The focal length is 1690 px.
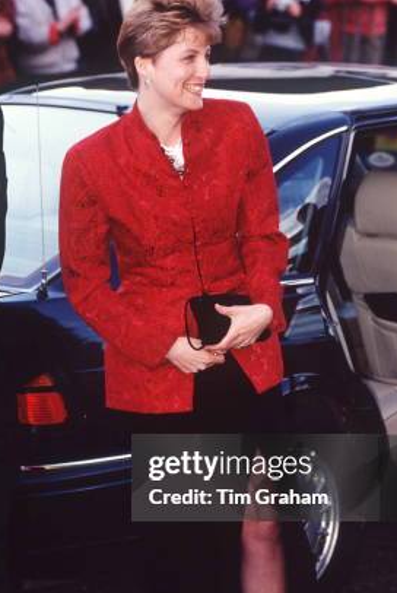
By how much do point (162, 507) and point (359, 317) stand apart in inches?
75.2

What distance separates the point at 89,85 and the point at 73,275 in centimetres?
177

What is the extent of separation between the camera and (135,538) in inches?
182

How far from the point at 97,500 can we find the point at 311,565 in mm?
601

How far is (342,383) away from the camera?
17.0 feet

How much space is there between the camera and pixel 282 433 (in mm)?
4279

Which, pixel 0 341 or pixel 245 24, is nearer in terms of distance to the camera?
pixel 0 341

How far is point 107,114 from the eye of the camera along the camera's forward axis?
532cm

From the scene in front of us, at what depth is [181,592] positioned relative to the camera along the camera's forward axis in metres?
4.23

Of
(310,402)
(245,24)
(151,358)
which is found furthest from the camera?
(245,24)

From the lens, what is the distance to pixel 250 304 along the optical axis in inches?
162

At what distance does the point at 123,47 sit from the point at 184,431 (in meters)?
0.95

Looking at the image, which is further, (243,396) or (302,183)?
(302,183)

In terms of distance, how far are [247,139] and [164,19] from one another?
389 mm

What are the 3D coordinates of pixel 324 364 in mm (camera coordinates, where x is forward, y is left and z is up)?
(5126, -384, -206)

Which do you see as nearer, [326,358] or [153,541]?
[153,541]

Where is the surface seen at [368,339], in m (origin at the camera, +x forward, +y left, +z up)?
(6.04, -0.61, -0.15)

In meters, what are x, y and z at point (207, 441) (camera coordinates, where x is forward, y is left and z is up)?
(4.21, -0.02, -0.36)

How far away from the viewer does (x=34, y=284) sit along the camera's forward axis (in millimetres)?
4669

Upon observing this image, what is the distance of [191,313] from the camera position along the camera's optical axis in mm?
4070

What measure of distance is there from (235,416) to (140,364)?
281 millimetres

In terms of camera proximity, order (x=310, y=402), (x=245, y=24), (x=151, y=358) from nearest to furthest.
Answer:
(x=151, y=358) < (x=310, y=402) < (x=245, y=24)

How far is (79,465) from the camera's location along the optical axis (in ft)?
14.8
